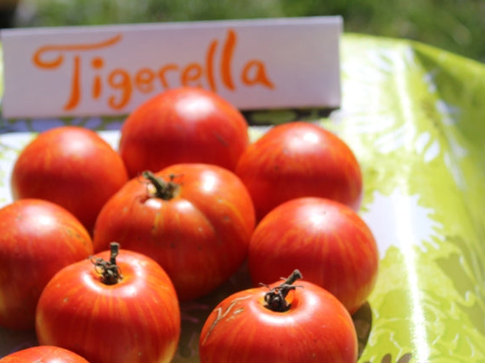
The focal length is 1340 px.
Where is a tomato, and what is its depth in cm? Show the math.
Pixel: (183, 223)
Opposite edges: (102, 209), (250, 235)
Size in pixels = sqrt((250 - 102)^2 + (235 - 209)^2) = 150 px
Physical size: about 5.5 cm
Distance from the camera = focal length * physical size / size in pixels = 1340 * 5.5 / 150 = 49.1 cm
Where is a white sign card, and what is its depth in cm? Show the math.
Pixel: (171, 65)
Opposite edges: (4, 73), (338, 56)
Size in pixels = sqrt((338 - 4)^2 + (73 - 56)^2) = 334 px
Physical size: about 15.0 cm
Distance from the camera = focal length * physical size / size in pixels = 1340 * 15.0 / 334 = 60.2 cm
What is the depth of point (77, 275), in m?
0.463
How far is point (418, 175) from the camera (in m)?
0.562
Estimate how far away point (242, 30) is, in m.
0.595
